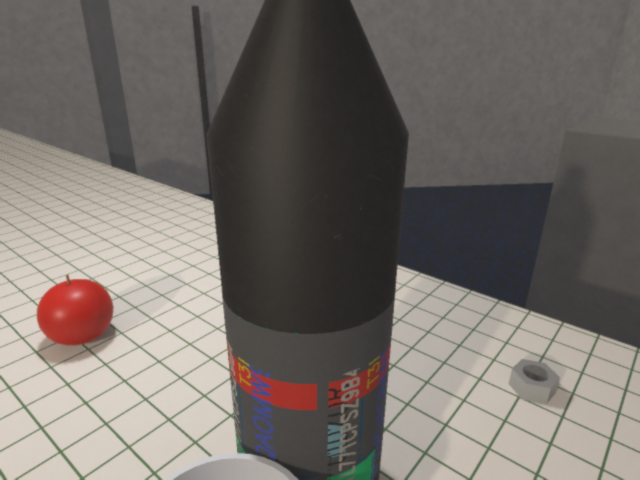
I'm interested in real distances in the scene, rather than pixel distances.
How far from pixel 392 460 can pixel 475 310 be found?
0.736ft

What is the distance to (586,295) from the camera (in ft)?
4.68

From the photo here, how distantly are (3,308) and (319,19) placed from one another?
1.629 ft

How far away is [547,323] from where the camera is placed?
1.536ft

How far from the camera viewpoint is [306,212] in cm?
16.9

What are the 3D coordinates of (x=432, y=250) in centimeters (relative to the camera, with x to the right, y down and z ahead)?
(69.4, 6.5, 277.8)

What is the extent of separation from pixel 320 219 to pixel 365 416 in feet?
0.37

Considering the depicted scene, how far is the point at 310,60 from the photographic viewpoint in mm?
162

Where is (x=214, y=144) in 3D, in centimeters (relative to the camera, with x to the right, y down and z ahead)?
(-4.2, -3.8, 17.8)

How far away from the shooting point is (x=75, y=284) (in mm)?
418

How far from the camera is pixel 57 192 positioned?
0.85 m

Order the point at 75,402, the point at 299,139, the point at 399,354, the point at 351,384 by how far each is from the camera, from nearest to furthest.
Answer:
the point at 299,139
the point at 351,384
the point at 75,402
the point at 399,354

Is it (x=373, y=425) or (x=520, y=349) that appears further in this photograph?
(x=520, y=349)

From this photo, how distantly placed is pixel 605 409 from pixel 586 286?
1223 millimetres

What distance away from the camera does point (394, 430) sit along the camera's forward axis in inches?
13.37

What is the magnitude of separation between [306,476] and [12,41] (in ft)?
12.83

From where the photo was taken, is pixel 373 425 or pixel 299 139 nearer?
pixel 299 139

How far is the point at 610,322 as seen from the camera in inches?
55.38

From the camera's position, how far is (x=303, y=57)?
16.2 cm

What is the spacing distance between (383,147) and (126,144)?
193.5 centimetres

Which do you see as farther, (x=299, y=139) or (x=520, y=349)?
(x=520, y=349)

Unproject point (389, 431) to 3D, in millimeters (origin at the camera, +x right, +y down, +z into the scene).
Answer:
(52, 144, 339)

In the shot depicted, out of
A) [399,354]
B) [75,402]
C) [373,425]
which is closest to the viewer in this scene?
[373,425]
